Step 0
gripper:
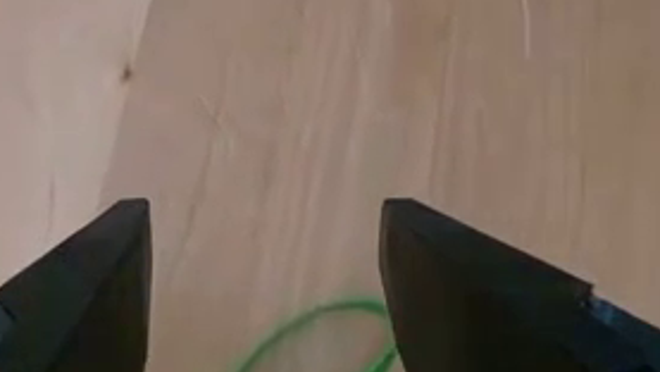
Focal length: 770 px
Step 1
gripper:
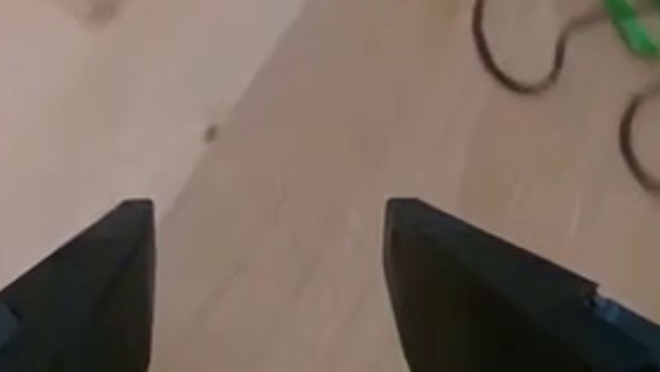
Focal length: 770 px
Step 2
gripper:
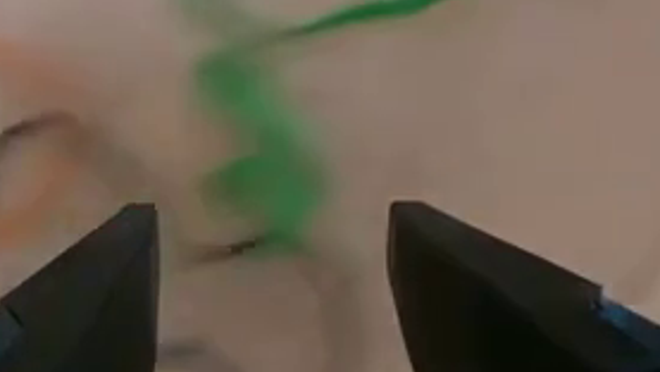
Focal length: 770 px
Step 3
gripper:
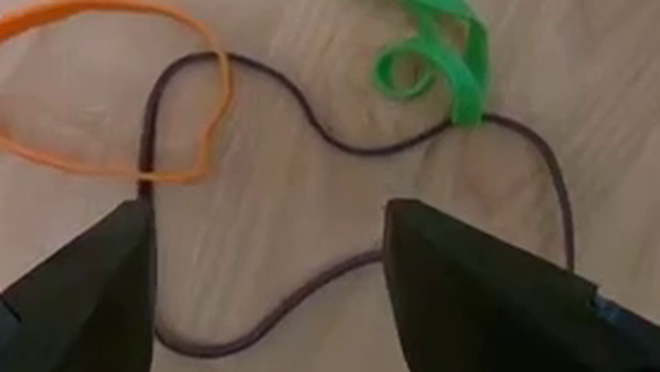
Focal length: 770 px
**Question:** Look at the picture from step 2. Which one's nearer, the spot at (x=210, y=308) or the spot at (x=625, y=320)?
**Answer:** spot at (x=625, y=320)

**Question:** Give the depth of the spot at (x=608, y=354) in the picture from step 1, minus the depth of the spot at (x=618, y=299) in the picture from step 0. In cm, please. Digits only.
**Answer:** -17.5

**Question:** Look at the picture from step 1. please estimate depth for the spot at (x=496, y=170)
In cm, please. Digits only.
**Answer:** 27.2

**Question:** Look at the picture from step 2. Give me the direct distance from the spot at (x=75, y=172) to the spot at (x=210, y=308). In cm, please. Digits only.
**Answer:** 5.0

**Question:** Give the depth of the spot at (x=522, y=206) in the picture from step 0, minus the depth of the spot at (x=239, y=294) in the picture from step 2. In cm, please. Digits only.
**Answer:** 4.2

